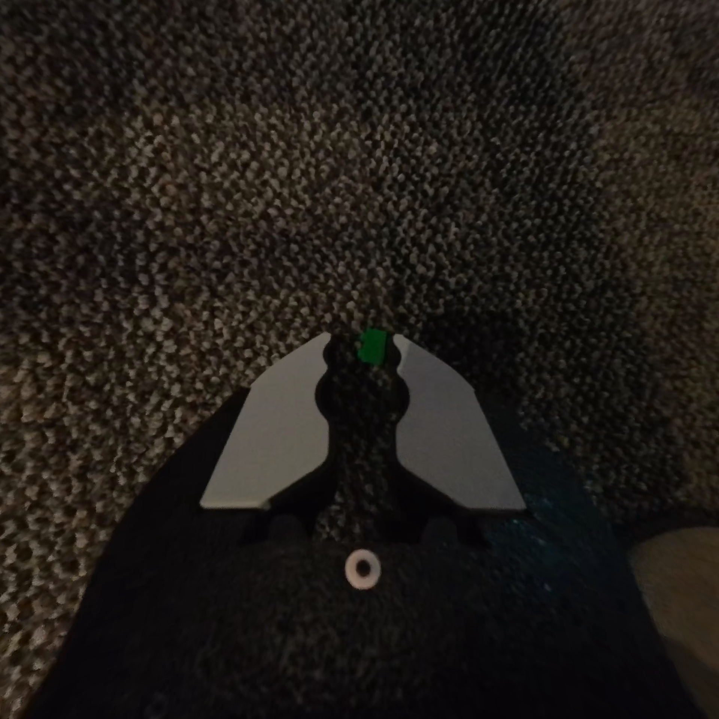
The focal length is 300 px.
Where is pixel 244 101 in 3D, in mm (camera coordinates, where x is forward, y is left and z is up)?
(155, 59, 132)

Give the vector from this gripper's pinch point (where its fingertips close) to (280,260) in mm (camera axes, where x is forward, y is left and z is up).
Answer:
(4, 39, 39)

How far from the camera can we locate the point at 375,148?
164 millimetres

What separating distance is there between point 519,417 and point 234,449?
14.3cm

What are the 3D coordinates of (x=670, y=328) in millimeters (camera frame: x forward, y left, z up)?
(182, -187, 19)

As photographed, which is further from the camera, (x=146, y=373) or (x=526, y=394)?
(x=526, y=394)

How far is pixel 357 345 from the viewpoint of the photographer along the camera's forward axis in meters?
0.148

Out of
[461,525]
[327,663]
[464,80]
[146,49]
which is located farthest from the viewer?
[464,80]

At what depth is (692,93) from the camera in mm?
209

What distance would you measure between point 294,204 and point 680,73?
0.289m

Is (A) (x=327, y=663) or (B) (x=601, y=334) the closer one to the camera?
(A) (x=327, y=663)

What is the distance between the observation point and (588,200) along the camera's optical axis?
0.183m

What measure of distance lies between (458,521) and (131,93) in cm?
22.4

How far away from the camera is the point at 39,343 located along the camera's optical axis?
126 millimetres

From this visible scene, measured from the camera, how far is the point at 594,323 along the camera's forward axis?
174 millimetres

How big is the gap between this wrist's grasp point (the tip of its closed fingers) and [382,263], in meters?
0.044

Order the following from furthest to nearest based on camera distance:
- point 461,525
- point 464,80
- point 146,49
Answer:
1. point 464,80
2. point 146,49
3. point 461,525

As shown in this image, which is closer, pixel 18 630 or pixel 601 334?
pixel 18 630

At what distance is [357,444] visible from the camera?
14.3cm

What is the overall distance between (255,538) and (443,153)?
0.200 meters

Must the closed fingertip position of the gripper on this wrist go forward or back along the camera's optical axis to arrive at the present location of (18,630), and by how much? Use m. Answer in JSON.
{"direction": "back", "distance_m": 0.031}

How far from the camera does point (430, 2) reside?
0.182 metres

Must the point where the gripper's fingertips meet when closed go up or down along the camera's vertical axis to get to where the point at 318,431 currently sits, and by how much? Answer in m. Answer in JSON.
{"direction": "down", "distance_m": 0.028}

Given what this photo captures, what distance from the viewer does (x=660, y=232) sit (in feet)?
0.622

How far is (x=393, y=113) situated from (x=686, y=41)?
23.6 cm

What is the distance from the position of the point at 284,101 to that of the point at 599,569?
0.715 ft

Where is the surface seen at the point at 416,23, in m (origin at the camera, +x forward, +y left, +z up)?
(0.178, -0.034, 0.199)
